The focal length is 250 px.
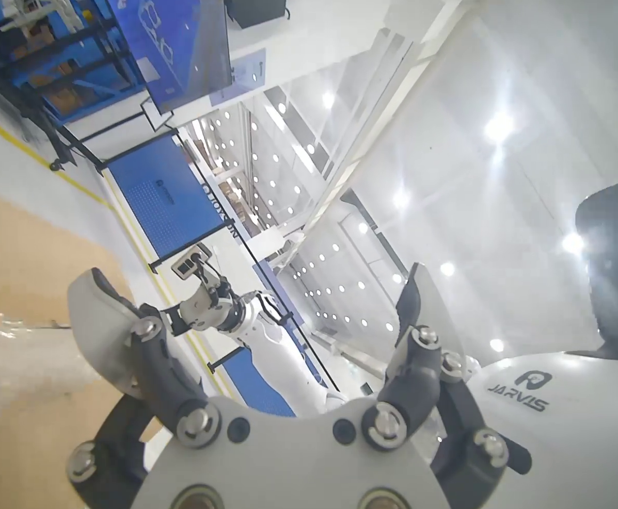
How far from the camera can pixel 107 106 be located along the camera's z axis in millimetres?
2408

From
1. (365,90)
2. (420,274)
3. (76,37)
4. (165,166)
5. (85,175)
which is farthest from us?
(365,90)

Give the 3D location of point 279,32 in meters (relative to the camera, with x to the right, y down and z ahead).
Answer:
(-0.346, -2.622, 2.794)

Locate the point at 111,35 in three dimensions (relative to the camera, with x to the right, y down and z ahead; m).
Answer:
(-1.436, -1.605, 1.576)

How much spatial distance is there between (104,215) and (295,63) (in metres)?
3.119

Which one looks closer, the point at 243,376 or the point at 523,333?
the point at 243,376

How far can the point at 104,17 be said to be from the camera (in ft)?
6.079

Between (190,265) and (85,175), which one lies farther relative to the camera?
(85,175)

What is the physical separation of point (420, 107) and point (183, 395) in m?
5.667

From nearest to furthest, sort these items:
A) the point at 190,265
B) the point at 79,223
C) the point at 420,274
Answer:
the point at 420,274 < the point at 190,265 < the point at 79,223

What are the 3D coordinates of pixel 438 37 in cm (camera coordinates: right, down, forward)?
(206.6, -344.0, 382.3)

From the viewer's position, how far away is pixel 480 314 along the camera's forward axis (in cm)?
488.1

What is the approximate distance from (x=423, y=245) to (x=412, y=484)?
584.1cm

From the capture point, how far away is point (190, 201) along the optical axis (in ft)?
10.095

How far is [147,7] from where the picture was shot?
1.446m

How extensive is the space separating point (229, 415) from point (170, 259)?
129.70 inches

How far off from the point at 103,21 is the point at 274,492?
8.633 ft

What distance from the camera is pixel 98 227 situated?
2.172 meters

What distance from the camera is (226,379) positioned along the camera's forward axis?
8.948 ft

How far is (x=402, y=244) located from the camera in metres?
5.704

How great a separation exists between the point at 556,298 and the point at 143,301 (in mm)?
5824

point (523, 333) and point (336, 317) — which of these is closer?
point (523, 333)

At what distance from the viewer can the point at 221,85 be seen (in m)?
2.451
